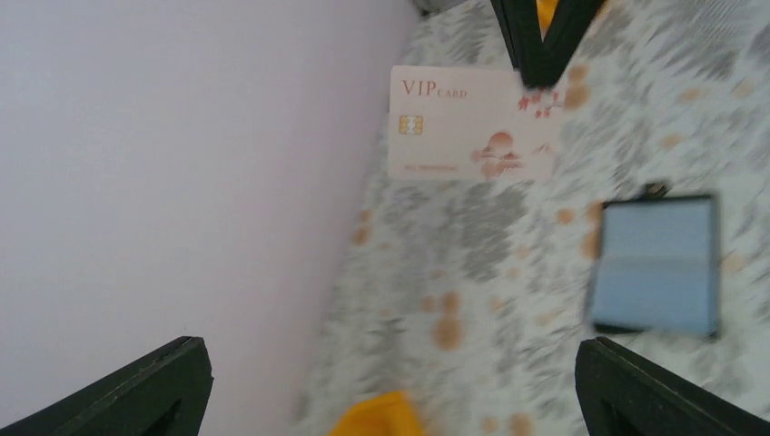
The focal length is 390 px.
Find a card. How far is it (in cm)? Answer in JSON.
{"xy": [474, 127], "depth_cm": 19.0}
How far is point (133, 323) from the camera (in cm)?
49.3
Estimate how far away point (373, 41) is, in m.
0.805
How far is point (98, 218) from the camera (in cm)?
46.6
